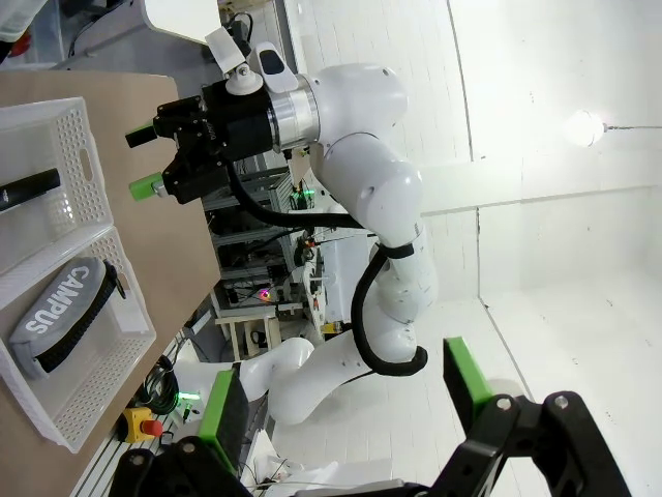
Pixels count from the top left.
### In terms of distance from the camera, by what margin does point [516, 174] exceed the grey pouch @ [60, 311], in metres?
~3.38 meters

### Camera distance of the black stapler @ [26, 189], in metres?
~0.37 meters

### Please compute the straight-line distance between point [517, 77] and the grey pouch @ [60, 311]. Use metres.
~4.22 meters

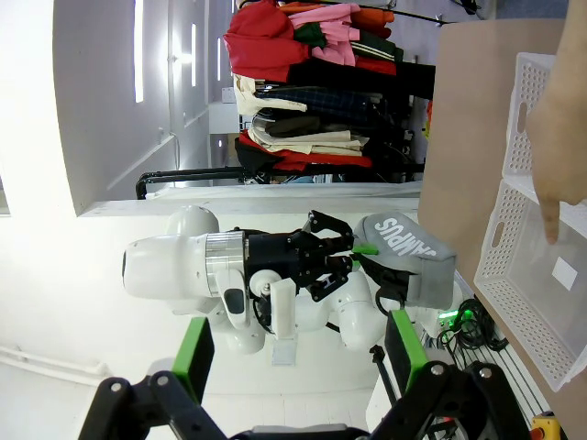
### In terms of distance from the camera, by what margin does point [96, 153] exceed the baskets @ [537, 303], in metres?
~1.62 meters

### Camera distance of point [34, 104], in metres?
~1.46 meters

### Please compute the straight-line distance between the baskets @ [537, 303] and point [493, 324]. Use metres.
~0.34 meters

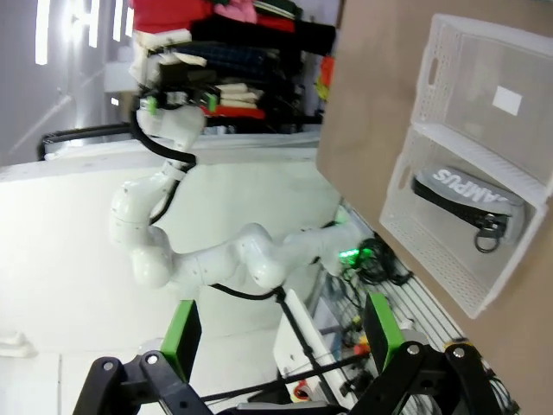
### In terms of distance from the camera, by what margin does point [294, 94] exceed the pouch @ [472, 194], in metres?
~2.41 meters

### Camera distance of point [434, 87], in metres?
~0.48 meters

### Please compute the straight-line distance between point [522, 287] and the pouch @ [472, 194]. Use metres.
~0.18 meters

